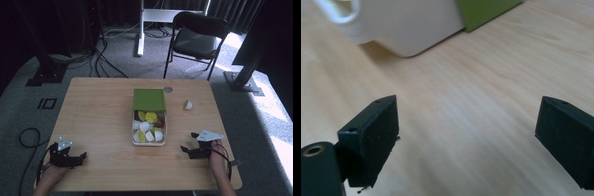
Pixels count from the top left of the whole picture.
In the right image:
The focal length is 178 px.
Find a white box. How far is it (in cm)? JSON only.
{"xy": [411, 28], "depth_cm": 16.2}
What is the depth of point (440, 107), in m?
0.146
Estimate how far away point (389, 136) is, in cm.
8.2
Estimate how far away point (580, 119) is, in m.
0.069
